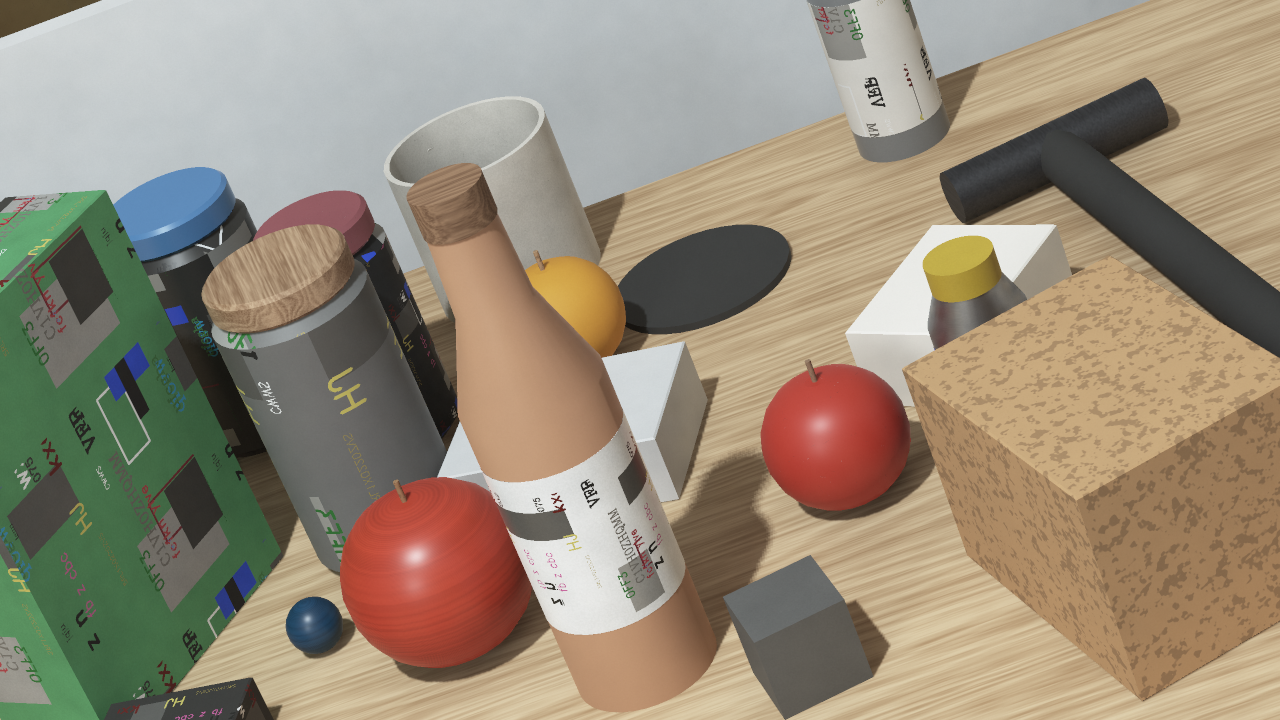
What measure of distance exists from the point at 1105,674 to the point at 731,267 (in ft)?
1.374

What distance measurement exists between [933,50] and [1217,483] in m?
0.803

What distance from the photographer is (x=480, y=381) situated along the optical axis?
1.157 m

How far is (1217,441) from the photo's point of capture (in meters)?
1.089

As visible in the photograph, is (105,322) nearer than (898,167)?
Yes

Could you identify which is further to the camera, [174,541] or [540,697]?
[174,541]

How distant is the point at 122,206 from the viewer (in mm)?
1489

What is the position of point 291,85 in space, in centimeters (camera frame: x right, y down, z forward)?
(-20.8, -16.4, 182.9)

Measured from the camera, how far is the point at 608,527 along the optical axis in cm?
118.1

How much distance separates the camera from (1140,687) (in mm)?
1115

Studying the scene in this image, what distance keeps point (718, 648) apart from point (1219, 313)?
0.261 m

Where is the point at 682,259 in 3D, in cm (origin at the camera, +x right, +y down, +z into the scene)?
(2.1, -5.0, 152.8)

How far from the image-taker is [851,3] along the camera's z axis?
1505mm

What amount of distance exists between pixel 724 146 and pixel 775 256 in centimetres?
39.0

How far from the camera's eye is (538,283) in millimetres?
1444

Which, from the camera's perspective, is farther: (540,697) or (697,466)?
(697,466)

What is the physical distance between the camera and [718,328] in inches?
57.63
